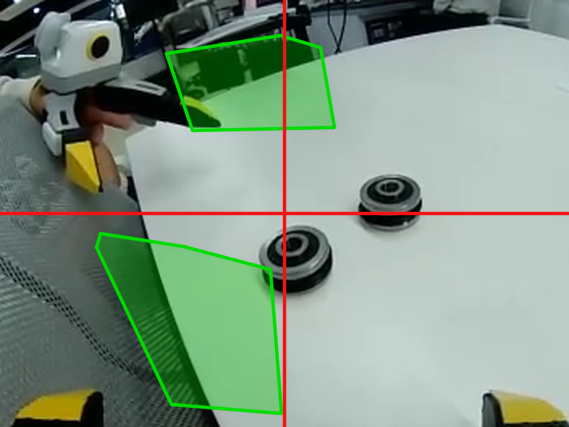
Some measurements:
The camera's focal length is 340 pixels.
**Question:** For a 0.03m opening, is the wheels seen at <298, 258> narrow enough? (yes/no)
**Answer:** no

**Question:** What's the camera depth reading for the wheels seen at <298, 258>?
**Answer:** 0.195m from the camera.

